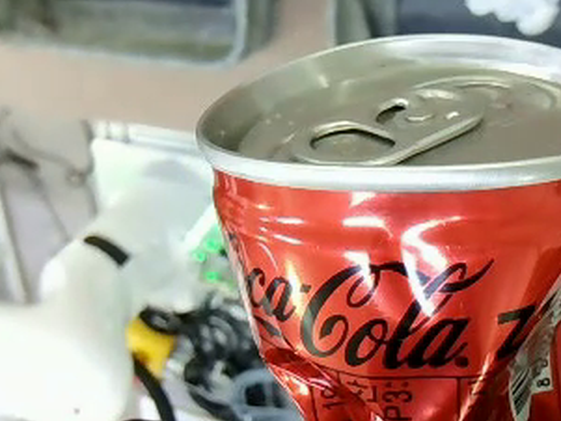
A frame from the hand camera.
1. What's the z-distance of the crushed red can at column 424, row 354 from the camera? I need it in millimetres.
92 millimetres
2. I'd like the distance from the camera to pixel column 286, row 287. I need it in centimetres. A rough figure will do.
10 centimetres
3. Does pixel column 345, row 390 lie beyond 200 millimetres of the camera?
no
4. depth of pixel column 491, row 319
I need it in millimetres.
89 millimetres
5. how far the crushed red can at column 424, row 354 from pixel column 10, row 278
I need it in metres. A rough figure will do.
2.45 metres
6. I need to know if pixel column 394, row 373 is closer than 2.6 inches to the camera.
no
